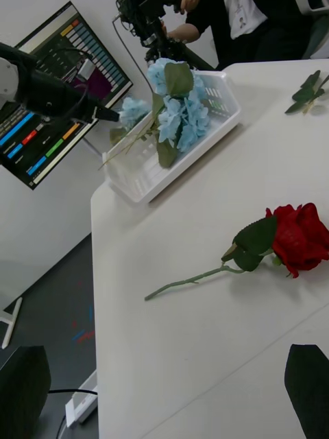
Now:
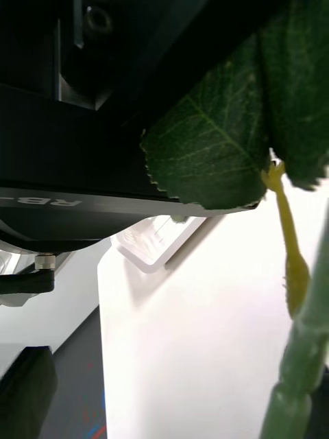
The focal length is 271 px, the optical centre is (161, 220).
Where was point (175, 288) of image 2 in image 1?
[155, 222]
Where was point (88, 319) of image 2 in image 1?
[78, 247]
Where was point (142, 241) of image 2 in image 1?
[132, 181]
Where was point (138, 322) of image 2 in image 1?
[123, 246]
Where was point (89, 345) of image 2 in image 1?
[78, 269]
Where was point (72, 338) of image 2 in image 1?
[62, 262]
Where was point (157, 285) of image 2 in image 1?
[141, 219]
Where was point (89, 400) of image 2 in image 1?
[77, 313]
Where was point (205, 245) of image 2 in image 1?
[183, 190]
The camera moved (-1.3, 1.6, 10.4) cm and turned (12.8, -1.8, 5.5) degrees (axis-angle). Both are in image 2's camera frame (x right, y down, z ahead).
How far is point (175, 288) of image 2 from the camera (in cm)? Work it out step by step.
In image 1: (155, 222)
Lens distortion: small
Without the rotation = (155, 222) rotated by (-12.8, 1.8, -5.5) degrees = (167, 284)
Parallax in x = 167 - 175 = -8 px, too small to triangulate
Estimated depth ≈ 50.1 cm
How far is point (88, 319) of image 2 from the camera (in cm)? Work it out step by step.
In image 1: (78, 247)
Lens distortion: small
Without the rotation = (78, 247) rotated by (-12.8, 1.8, -5.5) degrees = (89, 318)
Parallax in x = 89 - 88 = 1 px, too small to triangulate
Estimated depth ≈ 257.1 cm
